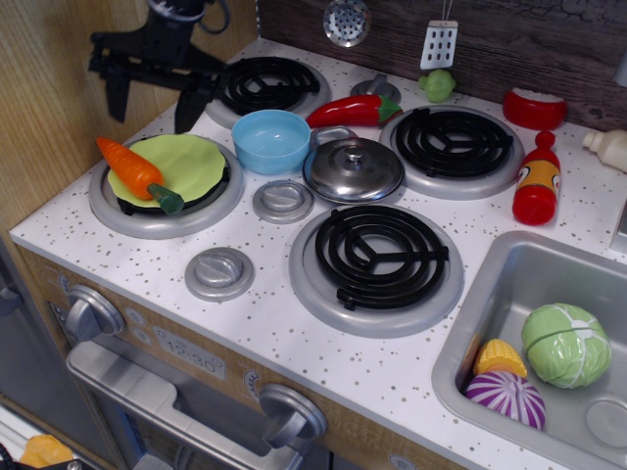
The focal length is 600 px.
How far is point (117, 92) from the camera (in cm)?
44.7
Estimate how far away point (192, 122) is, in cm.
48.2
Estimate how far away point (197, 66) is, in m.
0.446
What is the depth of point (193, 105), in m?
0.466
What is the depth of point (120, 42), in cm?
42.9
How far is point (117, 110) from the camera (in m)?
0.462
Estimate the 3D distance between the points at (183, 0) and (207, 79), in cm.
7.6
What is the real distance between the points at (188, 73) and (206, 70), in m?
0.023
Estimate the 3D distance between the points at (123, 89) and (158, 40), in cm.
5.1
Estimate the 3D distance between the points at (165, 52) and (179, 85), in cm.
3.7
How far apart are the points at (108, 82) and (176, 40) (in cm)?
6.3
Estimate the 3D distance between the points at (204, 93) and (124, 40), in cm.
6.7
